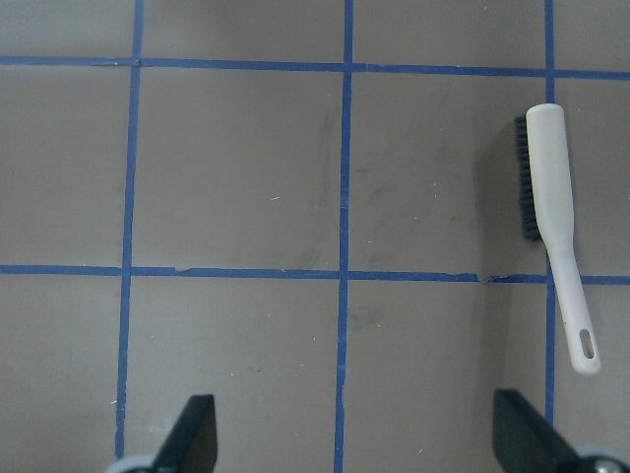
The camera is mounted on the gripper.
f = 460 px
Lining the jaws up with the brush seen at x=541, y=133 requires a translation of twenty-two centimetres to the right and thirteen centimetres up.
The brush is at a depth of forty-seven centimetres.
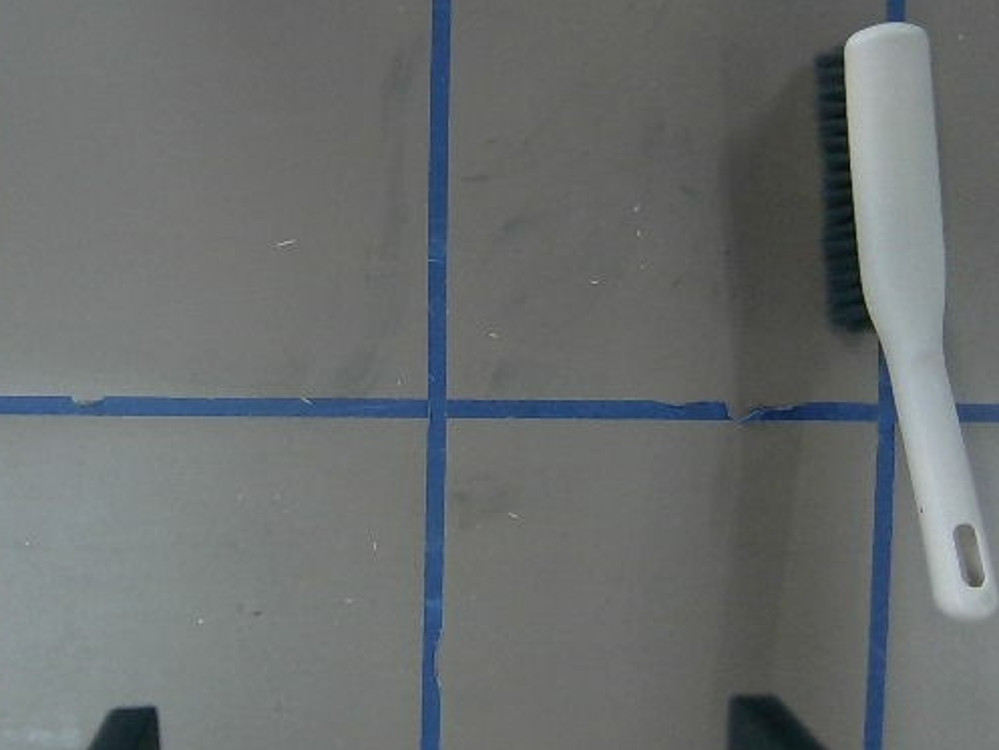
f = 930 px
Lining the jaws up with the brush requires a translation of twenty-two centimetres to the right and ten centimetres up.
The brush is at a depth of forty-three centimetres.
